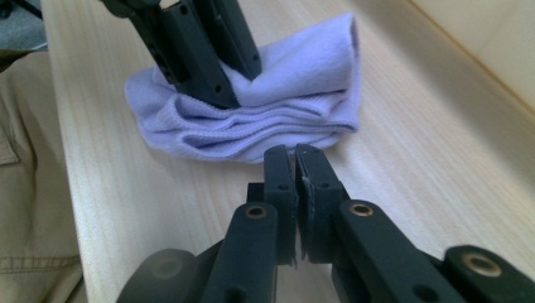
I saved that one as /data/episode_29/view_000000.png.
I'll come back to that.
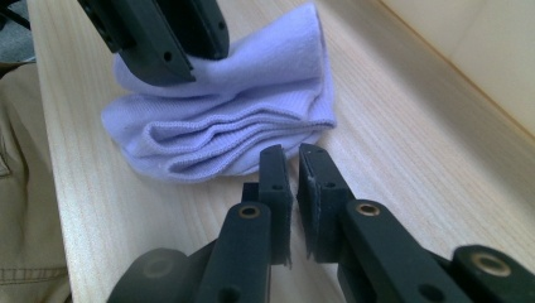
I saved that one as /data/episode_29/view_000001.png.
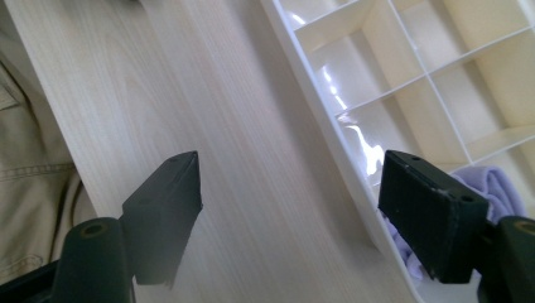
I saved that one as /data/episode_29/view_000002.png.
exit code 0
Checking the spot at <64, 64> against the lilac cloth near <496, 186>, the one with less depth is the lilac cloth near <496, 186>.
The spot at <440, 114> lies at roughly 160 millimeters from the camera.
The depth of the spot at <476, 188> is 142 millimeters.
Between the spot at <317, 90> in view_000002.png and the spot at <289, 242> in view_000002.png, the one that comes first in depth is the spot at <317, 90> in view_000002.png.
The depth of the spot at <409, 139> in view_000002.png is 201 millimeters.
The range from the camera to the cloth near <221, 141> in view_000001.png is 103 millimeters.
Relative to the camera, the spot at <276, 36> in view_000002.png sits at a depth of 214 millimeters.
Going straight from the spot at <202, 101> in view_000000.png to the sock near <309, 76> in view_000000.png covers 41 millimeters.
